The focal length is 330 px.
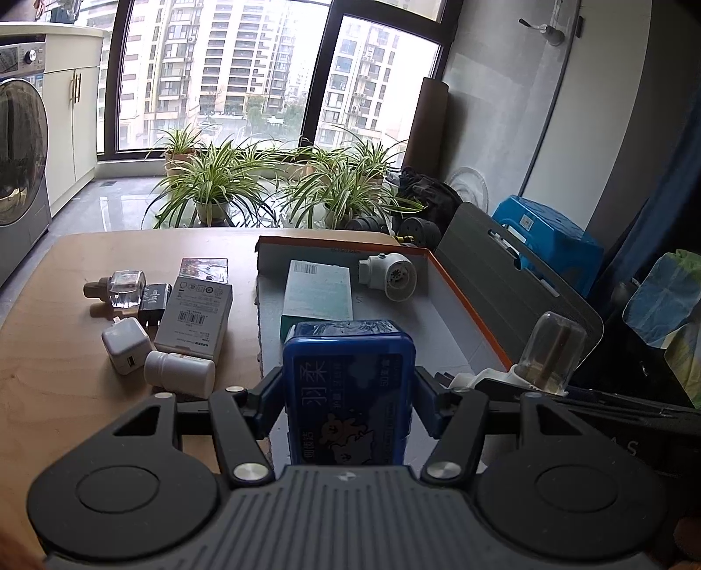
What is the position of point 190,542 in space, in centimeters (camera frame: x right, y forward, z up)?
(-2.7, 3.9, -4.1)

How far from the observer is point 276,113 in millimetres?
1602

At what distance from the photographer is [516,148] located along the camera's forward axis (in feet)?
3.885

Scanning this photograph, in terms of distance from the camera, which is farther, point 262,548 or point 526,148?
point 526,148

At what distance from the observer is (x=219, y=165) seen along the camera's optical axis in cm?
114.2

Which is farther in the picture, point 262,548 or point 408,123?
point 408,123

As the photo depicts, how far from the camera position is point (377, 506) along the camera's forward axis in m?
0.050

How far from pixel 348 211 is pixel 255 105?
3.089 feet

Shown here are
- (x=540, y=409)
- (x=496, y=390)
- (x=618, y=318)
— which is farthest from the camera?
(x=618, y=318)

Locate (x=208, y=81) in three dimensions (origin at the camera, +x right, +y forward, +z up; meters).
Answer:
(-0.761, 1.360, 1.177)

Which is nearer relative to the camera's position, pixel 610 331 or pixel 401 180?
pixel 610 331

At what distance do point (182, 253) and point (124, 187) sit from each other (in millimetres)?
1458

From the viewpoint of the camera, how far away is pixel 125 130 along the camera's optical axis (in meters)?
1.358

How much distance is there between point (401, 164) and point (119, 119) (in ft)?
5.471

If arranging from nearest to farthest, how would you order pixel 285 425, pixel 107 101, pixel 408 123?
pixel 285 425, pixel 107 101, pixel 408 123

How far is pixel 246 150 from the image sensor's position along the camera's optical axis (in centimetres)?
166.7

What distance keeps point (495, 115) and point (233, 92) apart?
1.364 m

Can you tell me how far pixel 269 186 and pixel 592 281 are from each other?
1.375 meters

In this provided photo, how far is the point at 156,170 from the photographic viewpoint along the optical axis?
1.485 metres

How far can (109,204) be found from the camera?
1192 mm

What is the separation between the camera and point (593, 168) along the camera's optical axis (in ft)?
2.725

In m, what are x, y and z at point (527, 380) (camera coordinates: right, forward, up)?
(0.095, 0.153, -0.043)

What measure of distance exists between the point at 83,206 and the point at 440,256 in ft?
5.214
